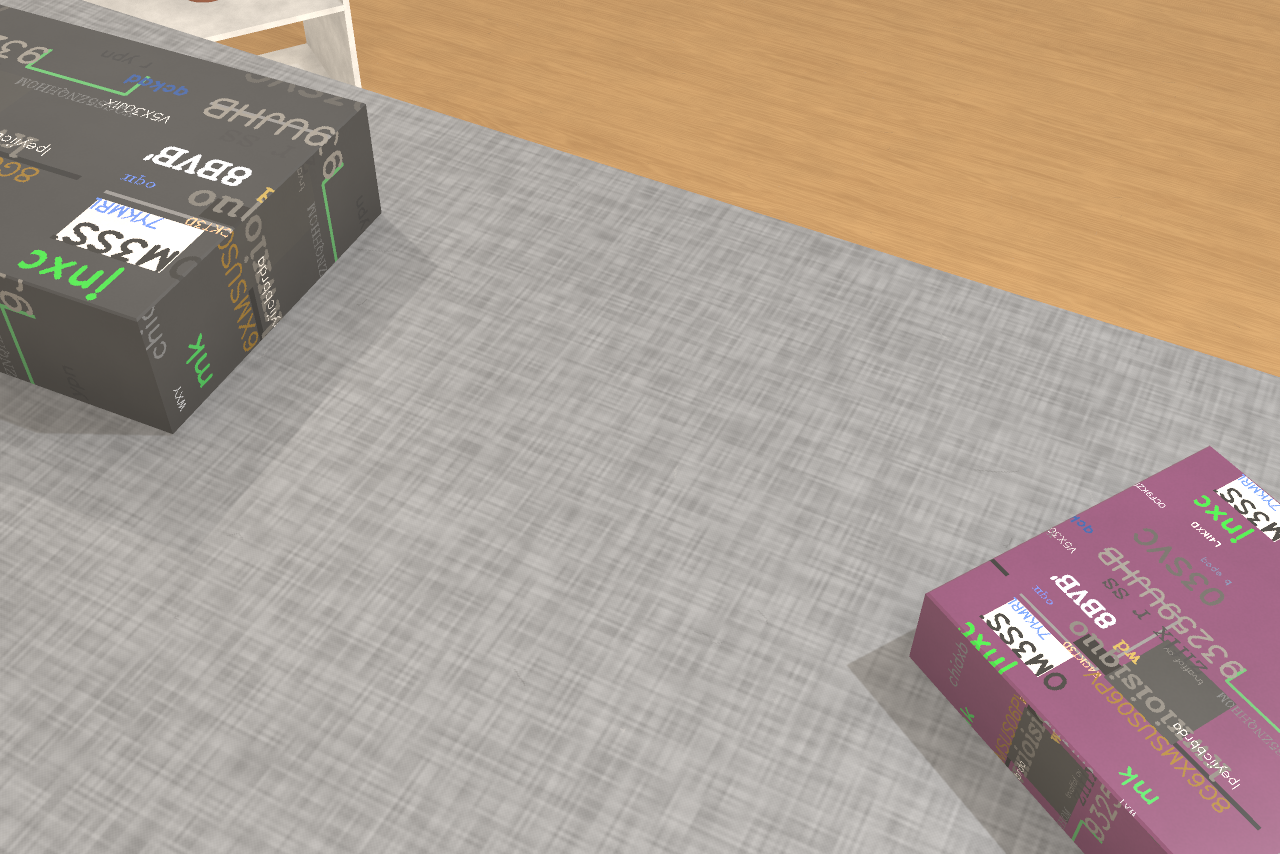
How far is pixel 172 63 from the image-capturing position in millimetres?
614

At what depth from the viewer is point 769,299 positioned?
599 mm

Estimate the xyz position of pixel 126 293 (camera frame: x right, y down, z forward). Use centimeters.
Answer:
(-18.4, -4.8, 50.6)

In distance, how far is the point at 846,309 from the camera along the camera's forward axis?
0.595 metres

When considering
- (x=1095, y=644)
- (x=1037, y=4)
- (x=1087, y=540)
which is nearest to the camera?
(x=1095, y=644)

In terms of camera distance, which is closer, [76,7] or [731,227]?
[731,227]

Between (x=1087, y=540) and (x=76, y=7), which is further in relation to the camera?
(x=76, y=7)

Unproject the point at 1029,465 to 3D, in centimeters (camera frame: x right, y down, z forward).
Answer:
(14.7, 1.5, 53.3)

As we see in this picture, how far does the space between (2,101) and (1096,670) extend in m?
0.484

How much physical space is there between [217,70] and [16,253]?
13.5 centimetres

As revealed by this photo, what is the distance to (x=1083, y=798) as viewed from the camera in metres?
0.411

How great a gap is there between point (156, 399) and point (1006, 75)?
1922 mm

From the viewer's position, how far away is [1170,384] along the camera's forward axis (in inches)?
22.26

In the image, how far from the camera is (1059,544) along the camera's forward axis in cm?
46.0

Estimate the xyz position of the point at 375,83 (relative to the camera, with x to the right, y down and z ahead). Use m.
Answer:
(-0.406, -0.527, 2.168)

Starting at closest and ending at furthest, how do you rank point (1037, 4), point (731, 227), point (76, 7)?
point (731, 227) < point (76, 7) < point (1037, 4)

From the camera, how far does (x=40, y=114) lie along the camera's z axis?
58.5cm

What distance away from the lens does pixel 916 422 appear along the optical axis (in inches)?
21.59

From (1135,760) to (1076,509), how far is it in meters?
0.133

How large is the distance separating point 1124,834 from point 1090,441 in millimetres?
184

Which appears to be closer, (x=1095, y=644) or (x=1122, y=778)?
(x=1122, y=778)

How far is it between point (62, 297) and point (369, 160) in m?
0.155

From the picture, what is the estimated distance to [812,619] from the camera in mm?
481
